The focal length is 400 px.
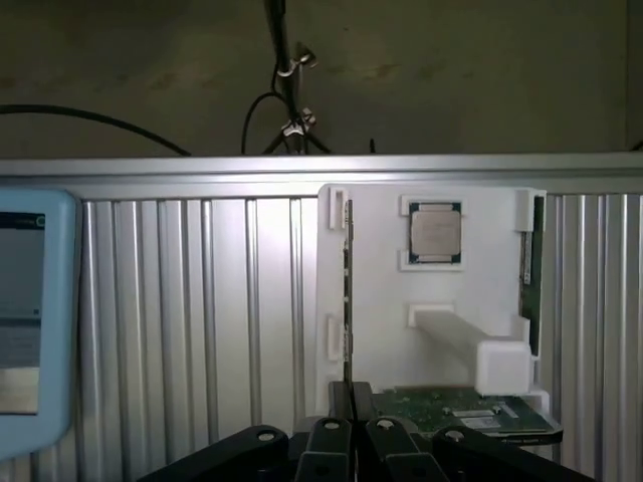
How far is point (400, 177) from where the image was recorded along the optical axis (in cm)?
35.6

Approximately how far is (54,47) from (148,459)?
131.9 cm

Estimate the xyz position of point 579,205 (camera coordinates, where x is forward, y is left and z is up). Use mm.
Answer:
(360, -238, 37)

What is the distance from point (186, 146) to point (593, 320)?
1.118m

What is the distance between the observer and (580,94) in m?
1.224

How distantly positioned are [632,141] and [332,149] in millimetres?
924

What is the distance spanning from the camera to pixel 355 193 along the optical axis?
0.344 metres

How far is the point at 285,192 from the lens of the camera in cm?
35.1

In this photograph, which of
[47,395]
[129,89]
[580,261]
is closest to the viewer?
[47,395]

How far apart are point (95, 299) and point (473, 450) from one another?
350mm

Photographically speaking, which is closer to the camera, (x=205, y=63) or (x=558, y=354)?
(x=558, y=354)

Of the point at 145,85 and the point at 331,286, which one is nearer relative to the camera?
the point at 331,286

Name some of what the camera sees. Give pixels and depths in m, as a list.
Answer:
- white holder (391,331): 0.347 m

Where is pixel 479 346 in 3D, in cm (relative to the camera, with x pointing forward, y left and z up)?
(21.0, -8.5, -5.4)

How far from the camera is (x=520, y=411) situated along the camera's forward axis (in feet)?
0.995

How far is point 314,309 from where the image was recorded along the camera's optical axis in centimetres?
35.8

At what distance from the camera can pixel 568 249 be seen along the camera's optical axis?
361 mm

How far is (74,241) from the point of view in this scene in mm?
324
